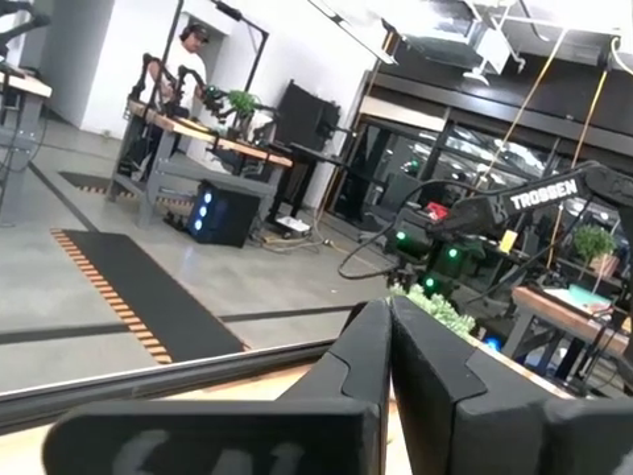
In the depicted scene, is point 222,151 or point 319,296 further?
point 222,151

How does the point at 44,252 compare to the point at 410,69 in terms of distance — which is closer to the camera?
the point at 44,252

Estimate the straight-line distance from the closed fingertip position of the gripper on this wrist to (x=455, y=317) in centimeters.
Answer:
46.2

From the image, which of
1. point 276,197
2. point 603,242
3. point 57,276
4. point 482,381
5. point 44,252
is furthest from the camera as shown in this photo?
point 276,197

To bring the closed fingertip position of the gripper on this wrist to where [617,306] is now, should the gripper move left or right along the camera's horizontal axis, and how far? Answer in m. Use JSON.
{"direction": "right", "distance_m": 1.505}

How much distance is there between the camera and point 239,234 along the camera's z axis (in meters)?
3.570

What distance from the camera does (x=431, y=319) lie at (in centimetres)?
8.9

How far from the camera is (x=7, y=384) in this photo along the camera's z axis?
55.62 inches

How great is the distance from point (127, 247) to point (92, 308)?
2.786 feet

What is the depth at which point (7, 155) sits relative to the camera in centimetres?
242.9

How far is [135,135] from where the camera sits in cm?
330.6

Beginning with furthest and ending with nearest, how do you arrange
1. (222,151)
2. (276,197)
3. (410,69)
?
(410,69) > (276,197) > (222,151)

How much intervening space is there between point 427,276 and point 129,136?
125.63 inches

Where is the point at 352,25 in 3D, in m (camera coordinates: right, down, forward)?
(0.418, -2.401, 4.833)

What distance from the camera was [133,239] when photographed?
9.705ft

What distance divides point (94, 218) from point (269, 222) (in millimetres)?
1634

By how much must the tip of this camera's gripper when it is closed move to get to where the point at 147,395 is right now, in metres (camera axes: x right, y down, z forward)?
(-0.171, 0.123, 0.287)

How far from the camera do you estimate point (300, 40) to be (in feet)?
15.481

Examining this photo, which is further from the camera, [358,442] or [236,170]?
[236,170]

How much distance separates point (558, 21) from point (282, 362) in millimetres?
4616

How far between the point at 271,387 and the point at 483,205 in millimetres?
389

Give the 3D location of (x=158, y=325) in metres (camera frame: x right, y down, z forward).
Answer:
(-0.735, 0.412, 2.052)

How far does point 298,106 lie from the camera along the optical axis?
13.603ft

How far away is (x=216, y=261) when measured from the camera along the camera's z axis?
10.310 feet

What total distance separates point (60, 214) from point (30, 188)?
47.7 centimetres

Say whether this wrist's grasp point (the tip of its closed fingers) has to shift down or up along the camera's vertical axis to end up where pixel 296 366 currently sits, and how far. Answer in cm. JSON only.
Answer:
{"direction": "down", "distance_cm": 14.2}

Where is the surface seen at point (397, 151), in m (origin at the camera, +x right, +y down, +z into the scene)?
(0.968, -1.022, 5.018)
